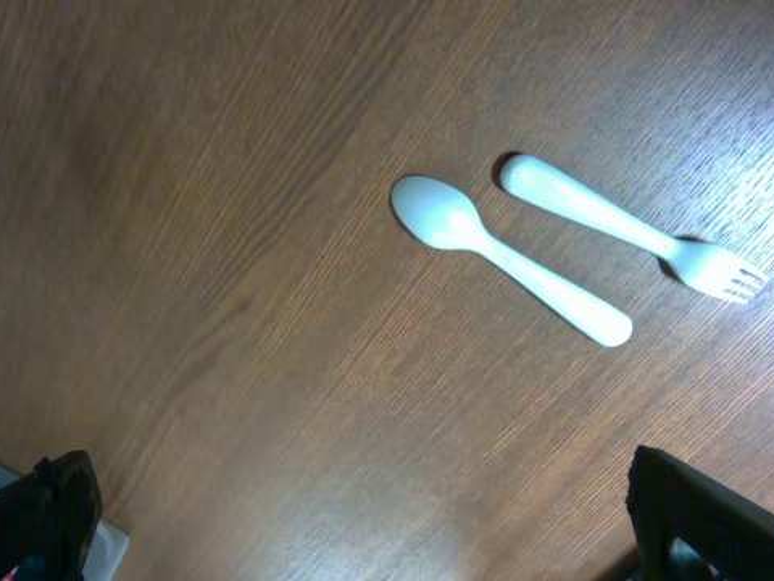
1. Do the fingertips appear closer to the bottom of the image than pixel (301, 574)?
no
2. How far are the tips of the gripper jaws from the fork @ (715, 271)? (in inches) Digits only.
10.7
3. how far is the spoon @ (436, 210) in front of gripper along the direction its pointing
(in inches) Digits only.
8.0
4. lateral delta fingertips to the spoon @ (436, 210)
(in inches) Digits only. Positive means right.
1.8
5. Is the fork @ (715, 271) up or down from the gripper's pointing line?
down
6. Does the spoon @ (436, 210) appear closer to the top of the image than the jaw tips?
yes
